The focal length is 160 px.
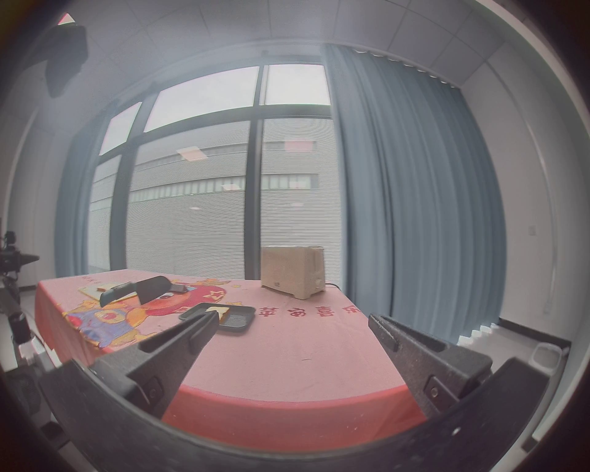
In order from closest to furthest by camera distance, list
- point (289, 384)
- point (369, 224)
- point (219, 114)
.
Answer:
point (289, 384) → point (369, 224) → point (219, 114)

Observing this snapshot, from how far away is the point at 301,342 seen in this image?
24.9cm

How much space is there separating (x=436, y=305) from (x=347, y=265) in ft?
2.462

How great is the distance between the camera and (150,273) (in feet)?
2.210

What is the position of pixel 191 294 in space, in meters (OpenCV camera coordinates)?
(-0.339, 0.192, 0.455)

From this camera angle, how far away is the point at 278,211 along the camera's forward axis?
1.071 meters

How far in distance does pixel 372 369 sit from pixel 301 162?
1148 mm

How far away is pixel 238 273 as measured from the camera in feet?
3.759

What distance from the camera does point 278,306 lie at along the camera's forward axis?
41.1 centimetres

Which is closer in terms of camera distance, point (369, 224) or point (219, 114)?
point (369, 224)

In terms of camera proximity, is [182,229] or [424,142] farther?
[182,229]

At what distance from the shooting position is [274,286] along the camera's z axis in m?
0.545

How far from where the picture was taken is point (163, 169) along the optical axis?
1.174m

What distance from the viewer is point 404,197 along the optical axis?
0.842 m

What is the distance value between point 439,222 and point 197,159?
1.900m

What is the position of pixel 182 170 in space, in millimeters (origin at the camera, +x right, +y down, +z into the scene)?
(-982, -581, 1167)

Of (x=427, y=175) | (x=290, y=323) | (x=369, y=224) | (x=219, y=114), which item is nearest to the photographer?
(x=290, y=323)

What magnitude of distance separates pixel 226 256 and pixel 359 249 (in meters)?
0.921

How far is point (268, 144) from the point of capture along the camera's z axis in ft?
3.555

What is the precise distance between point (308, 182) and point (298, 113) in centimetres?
59.6

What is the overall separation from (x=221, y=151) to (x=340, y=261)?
48.67 inches

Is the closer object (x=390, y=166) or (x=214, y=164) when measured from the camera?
(x=390, y=166)

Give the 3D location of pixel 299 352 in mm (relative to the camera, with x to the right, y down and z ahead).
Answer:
(8, 185, 224)
